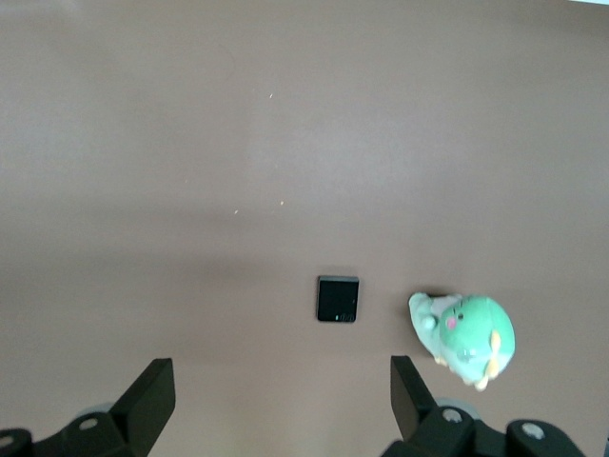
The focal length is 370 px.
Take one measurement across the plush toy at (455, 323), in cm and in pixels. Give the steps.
Actual span ≈ 18.7 cm
Edges: (415, 294), (507, 362)
Span in the image = sqrt((507 - 415)^2 + (362 - 294)^2) = 114 px
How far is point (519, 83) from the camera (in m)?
0.635
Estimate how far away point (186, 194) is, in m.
0.630
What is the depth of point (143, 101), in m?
0.606
